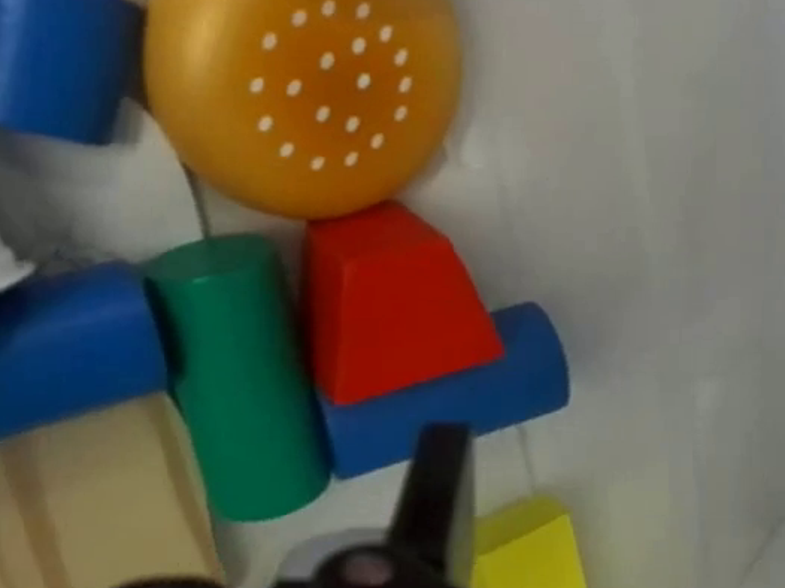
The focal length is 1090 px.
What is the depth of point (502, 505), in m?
0.319
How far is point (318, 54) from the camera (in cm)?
23.0
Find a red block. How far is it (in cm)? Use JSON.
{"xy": [400, 326], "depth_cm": 23.9}
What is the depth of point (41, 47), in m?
0.207
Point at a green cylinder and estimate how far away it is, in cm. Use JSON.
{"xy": [221, 300], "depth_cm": 23.1}
